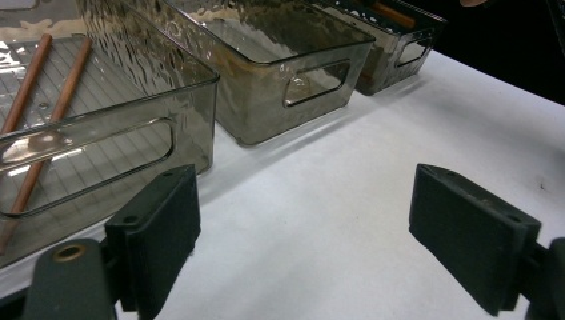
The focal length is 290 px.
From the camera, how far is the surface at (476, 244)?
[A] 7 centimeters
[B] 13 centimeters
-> A
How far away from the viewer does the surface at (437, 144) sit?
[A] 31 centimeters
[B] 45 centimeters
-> A
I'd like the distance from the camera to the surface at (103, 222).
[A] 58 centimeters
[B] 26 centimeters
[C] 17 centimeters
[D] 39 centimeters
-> C
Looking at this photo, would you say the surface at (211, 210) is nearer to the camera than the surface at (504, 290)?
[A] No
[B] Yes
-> A
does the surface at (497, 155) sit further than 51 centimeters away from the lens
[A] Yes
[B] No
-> B
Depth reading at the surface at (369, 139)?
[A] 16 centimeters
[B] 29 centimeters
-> B
